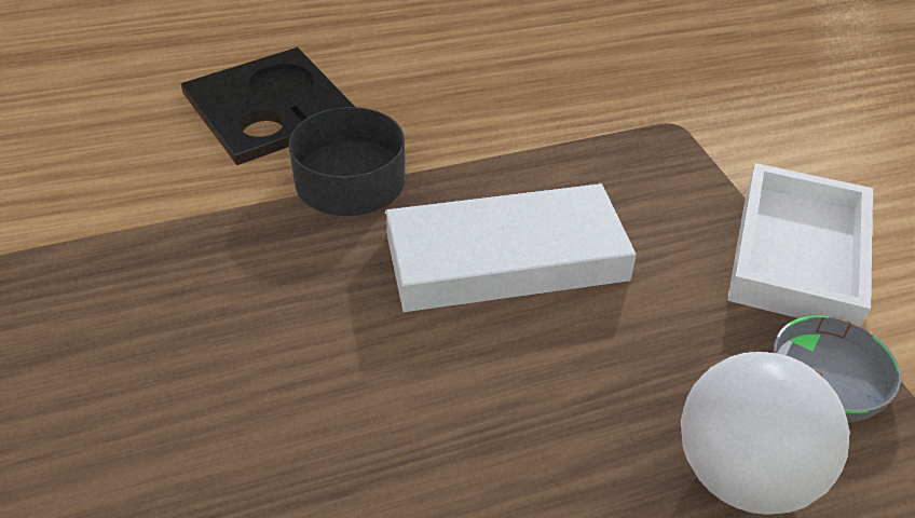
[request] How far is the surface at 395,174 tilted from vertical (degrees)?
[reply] 0°.
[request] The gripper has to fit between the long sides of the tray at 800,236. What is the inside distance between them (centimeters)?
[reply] 5.5 centimeters.
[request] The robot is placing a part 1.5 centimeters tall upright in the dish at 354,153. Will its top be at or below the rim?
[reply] Yes.
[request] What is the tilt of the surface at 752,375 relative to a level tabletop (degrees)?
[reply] 23°.
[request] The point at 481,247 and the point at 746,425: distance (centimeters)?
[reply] 17.2 centimeters.
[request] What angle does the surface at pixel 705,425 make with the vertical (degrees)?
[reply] 26°.
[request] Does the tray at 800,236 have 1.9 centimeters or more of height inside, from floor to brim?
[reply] No.
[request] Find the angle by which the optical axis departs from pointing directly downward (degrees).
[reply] 45°.
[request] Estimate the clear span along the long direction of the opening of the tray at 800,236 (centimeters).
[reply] 8.7 centimeters.
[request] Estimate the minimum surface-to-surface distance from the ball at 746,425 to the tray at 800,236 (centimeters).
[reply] 7.2 centimeters.
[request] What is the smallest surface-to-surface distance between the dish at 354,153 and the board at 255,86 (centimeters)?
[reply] 1.5 centimeters.
